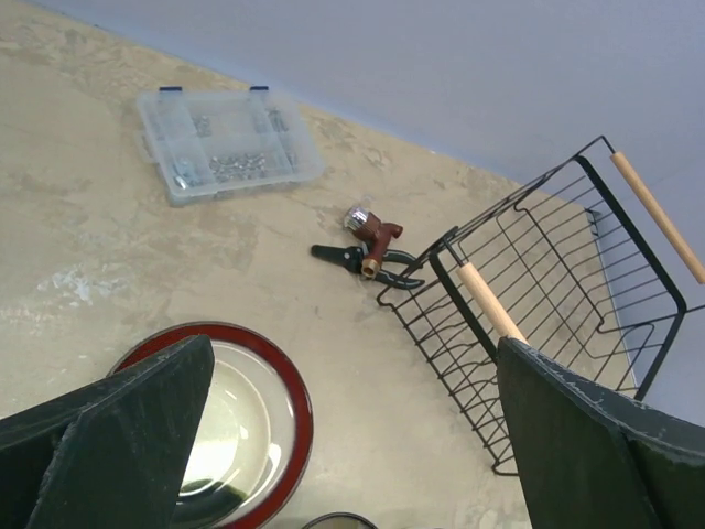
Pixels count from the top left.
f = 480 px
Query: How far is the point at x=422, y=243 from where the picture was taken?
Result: 728 mm
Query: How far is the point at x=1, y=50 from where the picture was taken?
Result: 545 mm
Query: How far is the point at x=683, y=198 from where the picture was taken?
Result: 888 mm
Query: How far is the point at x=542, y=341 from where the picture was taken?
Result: 758 mm
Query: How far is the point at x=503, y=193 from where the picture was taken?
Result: 880 mm
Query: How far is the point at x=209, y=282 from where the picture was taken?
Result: 546 mm
